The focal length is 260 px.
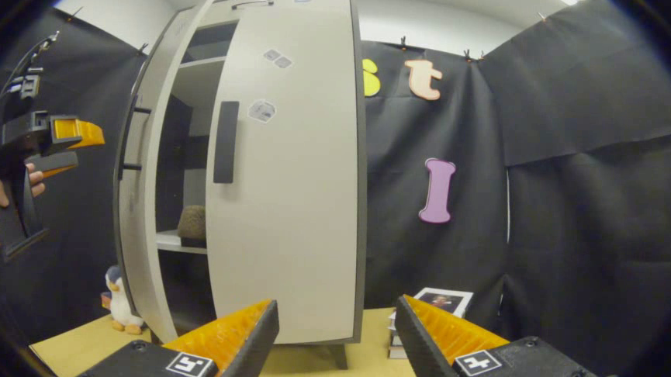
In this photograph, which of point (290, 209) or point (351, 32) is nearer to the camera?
point (290, 209)

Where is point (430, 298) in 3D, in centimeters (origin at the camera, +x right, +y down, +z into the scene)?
(29.3, 37.4, 65.0)

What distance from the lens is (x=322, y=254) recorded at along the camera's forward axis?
0.408 m

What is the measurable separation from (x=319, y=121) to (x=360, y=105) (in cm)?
9.0

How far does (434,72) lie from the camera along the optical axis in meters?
1.060

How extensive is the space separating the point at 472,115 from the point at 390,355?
1155 mm

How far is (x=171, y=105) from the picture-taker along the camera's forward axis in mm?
572

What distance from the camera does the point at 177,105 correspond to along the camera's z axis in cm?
60.1

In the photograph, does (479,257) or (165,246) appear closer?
(165,246)

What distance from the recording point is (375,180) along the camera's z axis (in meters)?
1.005

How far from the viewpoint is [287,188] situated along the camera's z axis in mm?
404

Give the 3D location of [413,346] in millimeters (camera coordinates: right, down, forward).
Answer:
(41, 91, 98)

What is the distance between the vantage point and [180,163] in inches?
25.72

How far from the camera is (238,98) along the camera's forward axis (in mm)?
394

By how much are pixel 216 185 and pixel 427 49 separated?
1.312 metres

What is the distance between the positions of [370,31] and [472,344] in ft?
4.972

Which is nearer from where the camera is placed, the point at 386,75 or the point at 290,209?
the point at 290,209

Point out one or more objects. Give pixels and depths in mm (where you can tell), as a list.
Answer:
- toy penguin [121,301]
- shoe cabinet [197,44]: 548 mm
